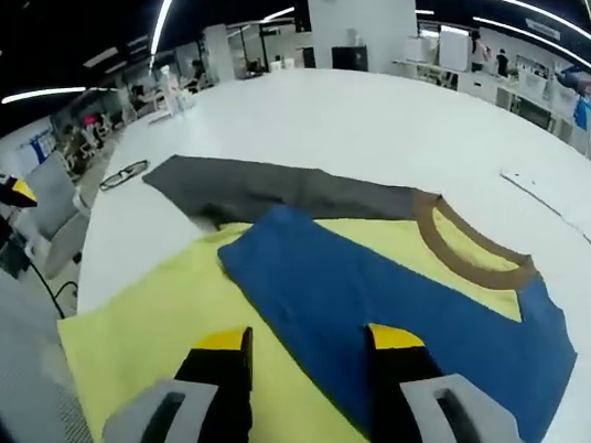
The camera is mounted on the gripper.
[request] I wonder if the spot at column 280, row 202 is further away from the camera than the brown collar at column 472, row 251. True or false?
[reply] true
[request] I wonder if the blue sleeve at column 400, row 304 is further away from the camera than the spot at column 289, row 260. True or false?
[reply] false
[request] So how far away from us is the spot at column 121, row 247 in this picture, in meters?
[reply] 0.243m
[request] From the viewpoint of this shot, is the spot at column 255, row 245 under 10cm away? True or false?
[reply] false
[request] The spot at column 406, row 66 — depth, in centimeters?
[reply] 200.8cm
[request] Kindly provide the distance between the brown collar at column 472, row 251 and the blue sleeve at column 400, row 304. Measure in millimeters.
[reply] 89mm
